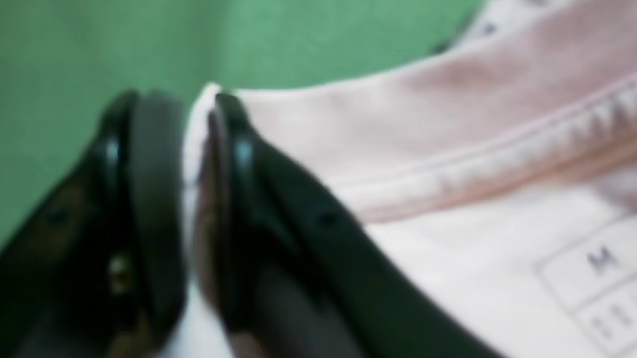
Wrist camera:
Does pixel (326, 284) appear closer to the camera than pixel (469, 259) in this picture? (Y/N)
Y

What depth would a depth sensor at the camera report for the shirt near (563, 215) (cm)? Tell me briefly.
Maybe 14.7 cm.

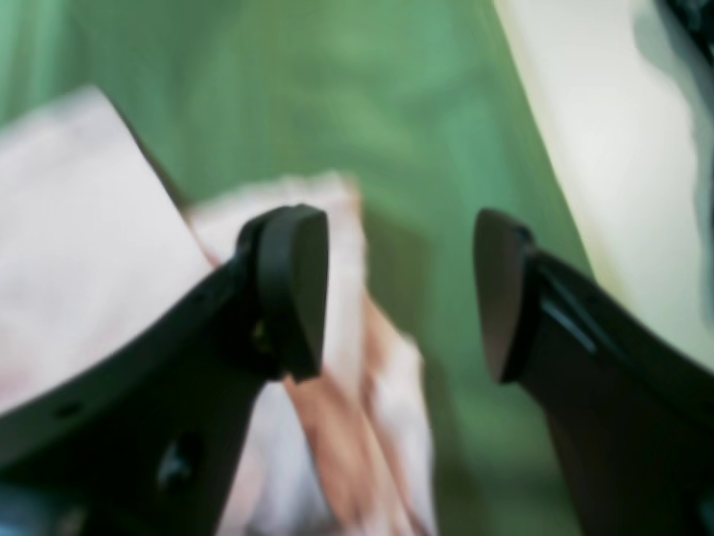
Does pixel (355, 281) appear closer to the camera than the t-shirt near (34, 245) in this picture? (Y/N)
Y

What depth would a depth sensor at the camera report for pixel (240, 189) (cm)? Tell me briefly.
Maybe 23.3 cm.

